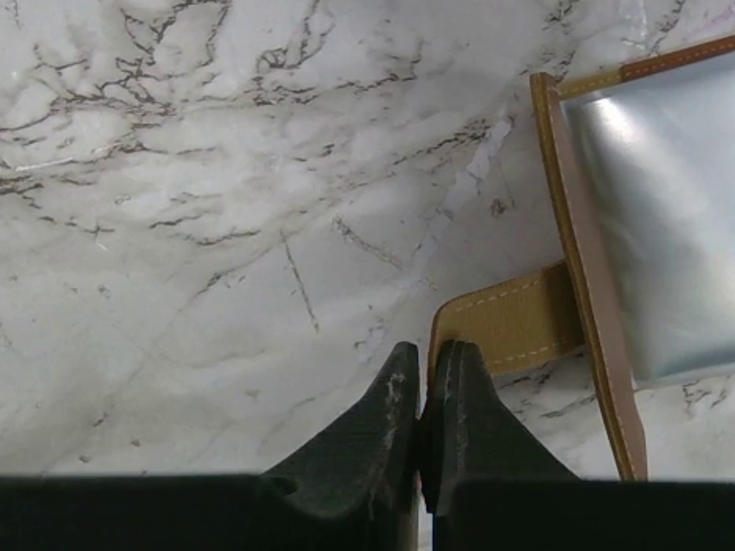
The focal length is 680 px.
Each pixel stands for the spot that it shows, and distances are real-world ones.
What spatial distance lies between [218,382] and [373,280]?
0.055 m

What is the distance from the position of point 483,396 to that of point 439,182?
0.111 metres

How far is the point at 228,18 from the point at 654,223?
137mm

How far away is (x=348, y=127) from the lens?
203 mm

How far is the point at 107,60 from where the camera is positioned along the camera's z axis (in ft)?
0.648

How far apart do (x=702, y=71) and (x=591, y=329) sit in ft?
0.350

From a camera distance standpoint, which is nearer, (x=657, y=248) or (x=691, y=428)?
(x=657, y=248)

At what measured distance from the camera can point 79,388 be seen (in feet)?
0.687

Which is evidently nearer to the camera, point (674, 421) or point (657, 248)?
point (657, 248)

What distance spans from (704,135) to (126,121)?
16.6 centimetres

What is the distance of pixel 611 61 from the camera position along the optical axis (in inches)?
8.03

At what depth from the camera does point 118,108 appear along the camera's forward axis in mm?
200

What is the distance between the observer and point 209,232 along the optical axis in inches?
8.08

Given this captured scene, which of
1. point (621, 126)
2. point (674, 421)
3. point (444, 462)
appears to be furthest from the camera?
point (674, 421)

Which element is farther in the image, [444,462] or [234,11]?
[234,11]

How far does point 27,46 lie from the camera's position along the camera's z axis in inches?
7.73

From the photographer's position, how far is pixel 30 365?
20.8cm

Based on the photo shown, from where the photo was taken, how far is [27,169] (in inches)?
7.89

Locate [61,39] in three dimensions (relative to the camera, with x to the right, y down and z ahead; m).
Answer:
(-0.081, -0.064, 0.197)

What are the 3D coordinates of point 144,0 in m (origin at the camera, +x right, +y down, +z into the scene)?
(-0.060, -0.075, 0.196)

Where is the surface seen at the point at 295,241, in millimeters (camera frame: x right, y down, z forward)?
(-20, -10, 207)

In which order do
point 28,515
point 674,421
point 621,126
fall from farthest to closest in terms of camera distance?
point 674,421, point 621,126, point 28,515

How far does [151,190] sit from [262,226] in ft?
0.105
